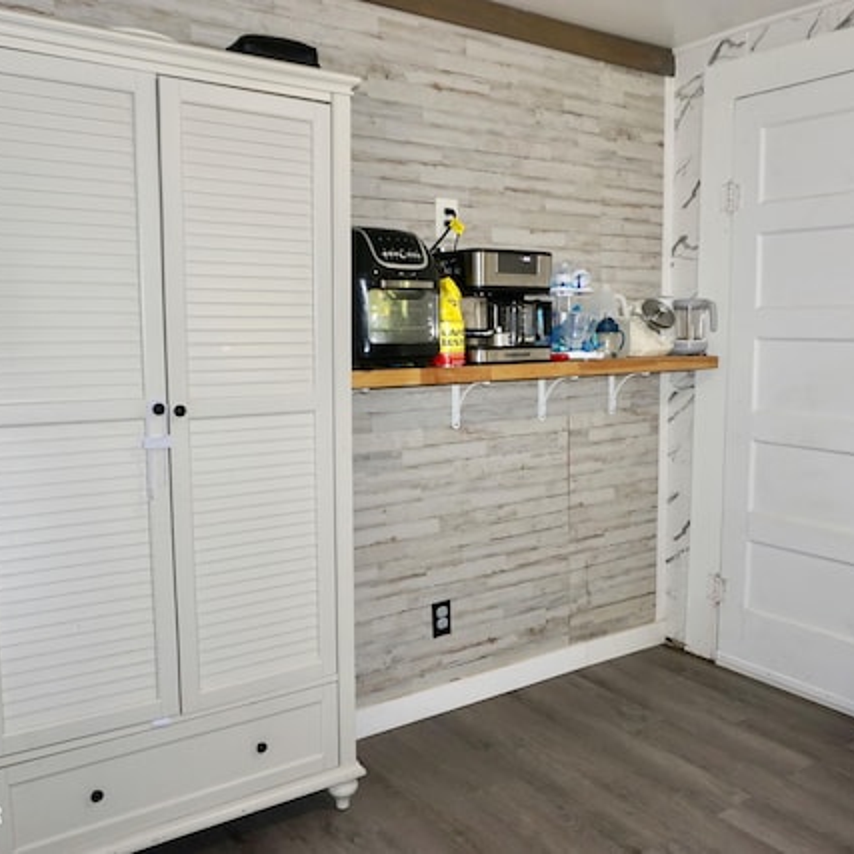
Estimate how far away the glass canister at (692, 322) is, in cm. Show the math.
Endpoints: (694, 296), (694, 355)
True span ≈ 22.8 cm
Span in pixels = 355 - 296 = 59 px
Focal length ≈ 860 px
Depth = focal length × true span / span in pixels = 860 × 22.8 / 59 = 332.3 cm
